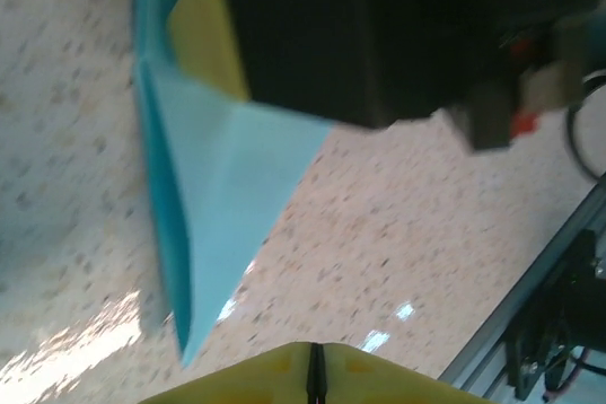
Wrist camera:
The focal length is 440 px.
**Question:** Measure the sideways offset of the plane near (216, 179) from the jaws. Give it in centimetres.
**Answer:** 3.5 centimetres left.

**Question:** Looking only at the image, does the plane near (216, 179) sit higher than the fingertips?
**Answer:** Yes.

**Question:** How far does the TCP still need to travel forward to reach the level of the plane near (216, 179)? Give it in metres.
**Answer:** 0.070 metres.

